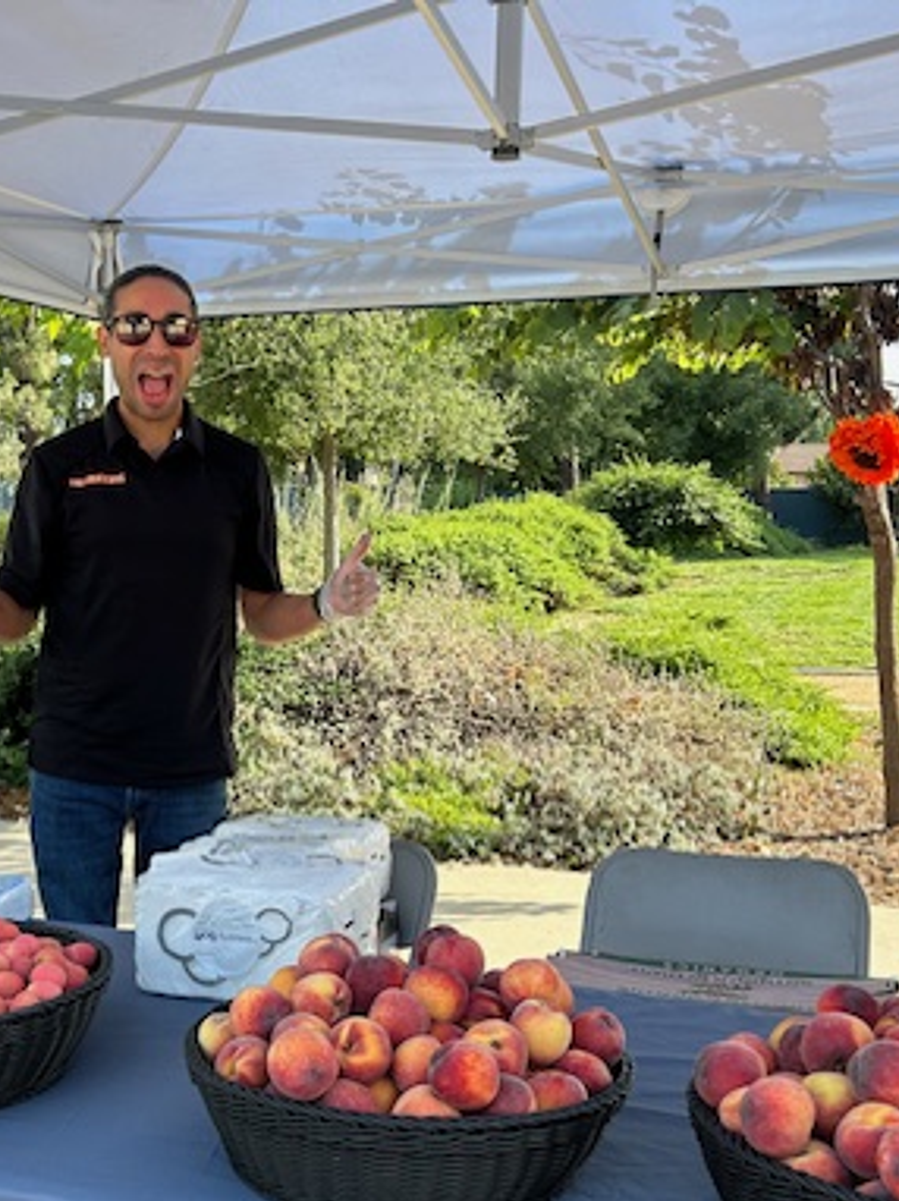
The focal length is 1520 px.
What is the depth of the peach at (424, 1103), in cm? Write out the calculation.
Opposite edges: (390, 1111), (459, 1111)
Physical size ≈ 6.6 cm
Apparent size = 459 − 390 = 69 px
Depth = focal length × physical size / apparent size = 1520 × 6.6 / 69 = 145.4 cm
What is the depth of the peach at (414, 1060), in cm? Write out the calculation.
Opposite edges: (417, 1034), (417, 1086)
Physical size ≈ 5.2 cm
Apparent size = 1086 − 1034 = 52 px
Depth = focal length × physical size / apparent size = 1520 × 5.2 / 52 = 152.0 cm
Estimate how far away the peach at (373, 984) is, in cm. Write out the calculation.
Opposite edges: (346, 981), (404, 981)
Physical size ≈ 6.4 cm
Apparent size = 404 − 346 = 58 px
Depth = focal length × physical size / apparent size = 1520 × 6.4 / 58 = 167.7 cm
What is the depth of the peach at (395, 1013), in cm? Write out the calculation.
Opposite edges: (384, 989), (426, 1034)
Physical size ≈ 6.4 cm
Apparent size = √((426 − 384)² + (1034 − 989)²) = 62 px
Depth = focal length × physical size / apparent size = 1520 × 6.4 / 62 = 156.9 cm
